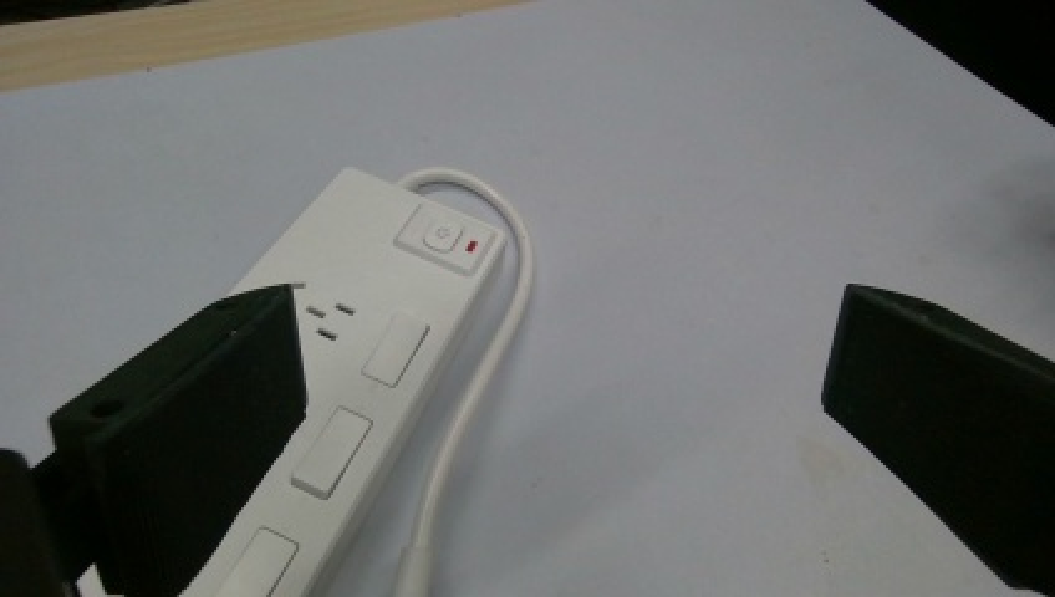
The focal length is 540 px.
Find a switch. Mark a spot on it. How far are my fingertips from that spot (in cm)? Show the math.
Where the fingertips would meet: pixel (575, 308), depth ~ 11.2 cm
Switch: pixel (319, 468), depth ~ 17.7 cm
Forward = object depth - fingertip depth = 17.7 - 11.2 = 6.5 cm
Right of the fingertips ~ -7.8 cm
Down from the fingertips ~ 5.4 cm
Total distance = sqrt(forward**2 + right**2 + down**2) = sqrt(6.5**2 + (-7.8)**2 + 5.4**2) = 11.5 cm
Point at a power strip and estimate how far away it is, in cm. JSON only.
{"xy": [386, 259], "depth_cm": 23.0}
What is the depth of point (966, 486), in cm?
7.0
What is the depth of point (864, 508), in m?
0.23
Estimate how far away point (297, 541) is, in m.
0.17
